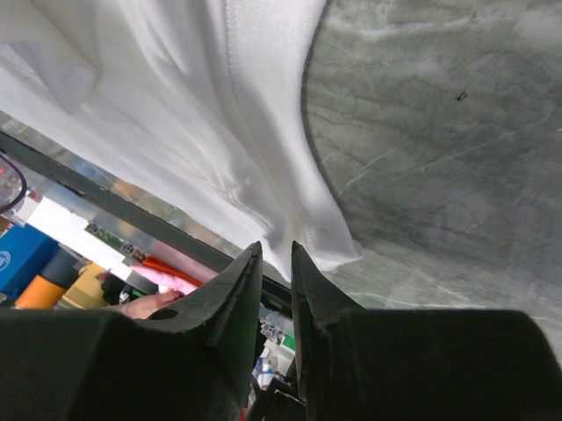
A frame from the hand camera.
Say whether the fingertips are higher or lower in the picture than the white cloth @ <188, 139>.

lower

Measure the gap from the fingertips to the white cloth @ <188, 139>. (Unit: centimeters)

5.9 cm

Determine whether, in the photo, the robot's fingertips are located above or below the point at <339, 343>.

above

